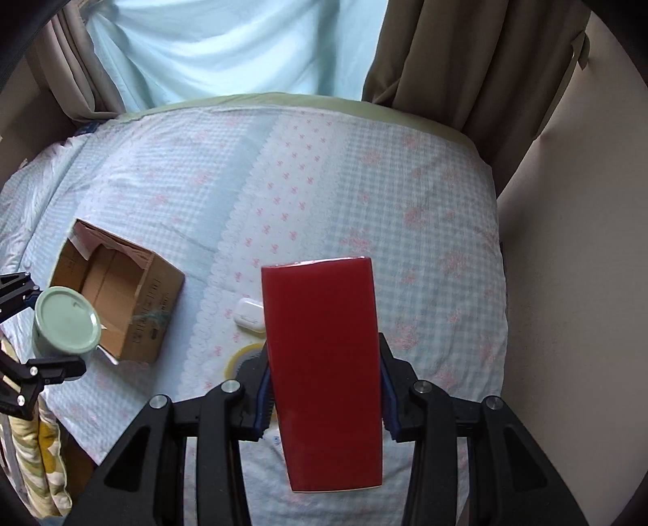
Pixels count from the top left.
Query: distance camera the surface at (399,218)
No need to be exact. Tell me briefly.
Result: Approximately 41 centimeters.
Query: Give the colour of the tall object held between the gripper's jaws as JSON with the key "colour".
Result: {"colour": "red"}
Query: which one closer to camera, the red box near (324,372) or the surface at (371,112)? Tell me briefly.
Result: The red box near (324,372), I think.
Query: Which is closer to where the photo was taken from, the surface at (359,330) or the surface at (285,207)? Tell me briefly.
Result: The surface at (359,330), I think.
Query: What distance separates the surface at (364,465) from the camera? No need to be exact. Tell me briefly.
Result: I'd say 8 centimeters.
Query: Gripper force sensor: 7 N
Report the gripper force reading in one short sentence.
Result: The gripper force sensor reads 7 N.
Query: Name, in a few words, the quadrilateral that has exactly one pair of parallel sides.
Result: A trapezium (or trapezoid)
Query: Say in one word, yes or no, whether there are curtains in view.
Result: Yes
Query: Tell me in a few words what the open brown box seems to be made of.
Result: Corrugated cardboard
